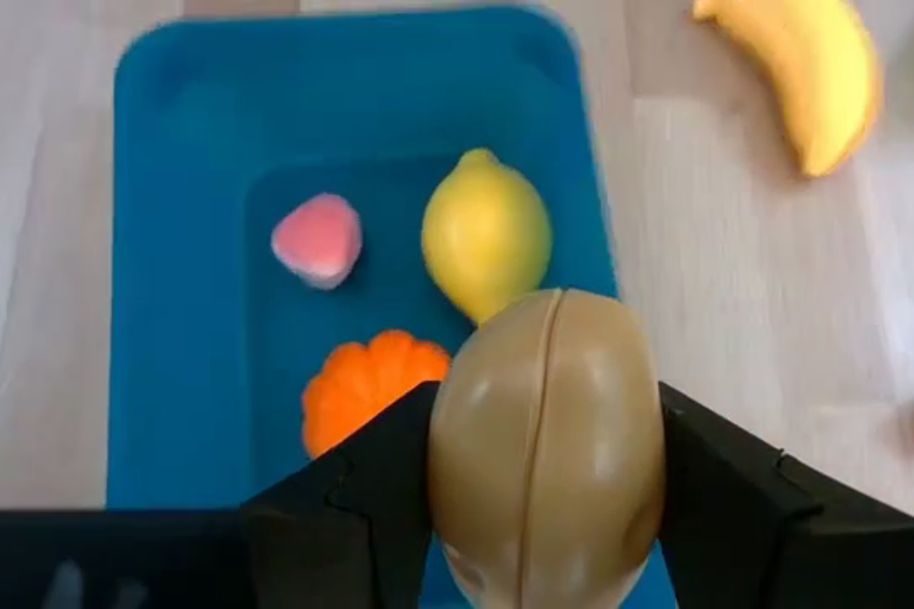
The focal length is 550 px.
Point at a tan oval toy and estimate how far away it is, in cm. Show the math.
Pixel: (547, 447)
Edges: (429, 449), (664, 449)
Span in the image = 664 − 429 = 235 px
Actual span ≈ 3.4 cm
Distance = focal length × actual span ÷ span in the image = 550 × 3.4 ÷ 235 = 8.0 cm
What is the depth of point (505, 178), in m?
0.177
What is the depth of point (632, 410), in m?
0.077
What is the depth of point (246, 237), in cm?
19.5
